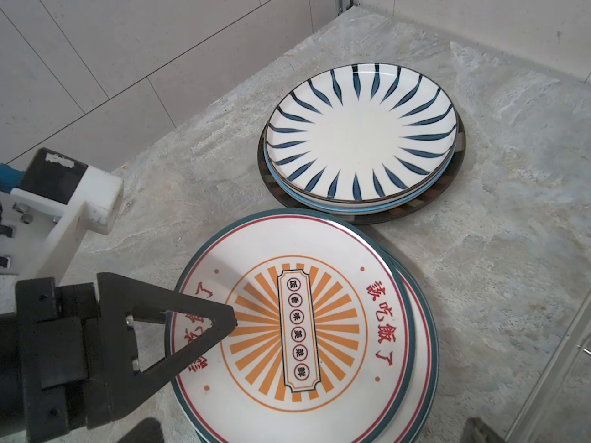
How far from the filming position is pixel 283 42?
588 millimetres

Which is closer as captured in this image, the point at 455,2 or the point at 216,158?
the point at 216,158

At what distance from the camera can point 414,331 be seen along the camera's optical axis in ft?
0.704

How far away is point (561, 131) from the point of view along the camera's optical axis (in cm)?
34.2

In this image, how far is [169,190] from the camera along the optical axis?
15.60 inches

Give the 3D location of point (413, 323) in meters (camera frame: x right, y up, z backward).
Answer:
(0.087, -0.072, -0.218)

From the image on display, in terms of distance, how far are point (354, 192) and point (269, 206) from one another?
0.330ft

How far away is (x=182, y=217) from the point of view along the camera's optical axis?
14.42 inches

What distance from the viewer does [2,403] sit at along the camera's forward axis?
0.128 metres

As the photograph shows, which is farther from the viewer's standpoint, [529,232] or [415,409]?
[529,232]

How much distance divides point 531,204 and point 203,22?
483 mm

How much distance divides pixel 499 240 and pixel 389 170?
0.120m

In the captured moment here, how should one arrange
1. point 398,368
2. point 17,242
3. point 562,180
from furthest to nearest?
point 562,180
point 398,368
point 17,242

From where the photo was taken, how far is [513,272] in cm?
26.3

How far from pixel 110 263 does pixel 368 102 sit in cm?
34.3

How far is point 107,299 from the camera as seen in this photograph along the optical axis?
0.498 feet

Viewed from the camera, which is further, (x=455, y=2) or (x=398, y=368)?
(x=455, y=2)

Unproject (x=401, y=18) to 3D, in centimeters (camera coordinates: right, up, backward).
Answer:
(18.1, 31.5, -55.9)

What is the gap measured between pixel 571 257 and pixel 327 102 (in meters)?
0.290

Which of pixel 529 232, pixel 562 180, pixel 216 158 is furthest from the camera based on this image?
pixel 216 158

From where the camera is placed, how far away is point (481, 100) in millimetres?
390

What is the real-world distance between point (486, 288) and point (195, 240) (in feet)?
0.960

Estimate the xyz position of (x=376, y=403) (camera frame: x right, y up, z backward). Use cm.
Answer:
(5.5, -11.5, -19.4)
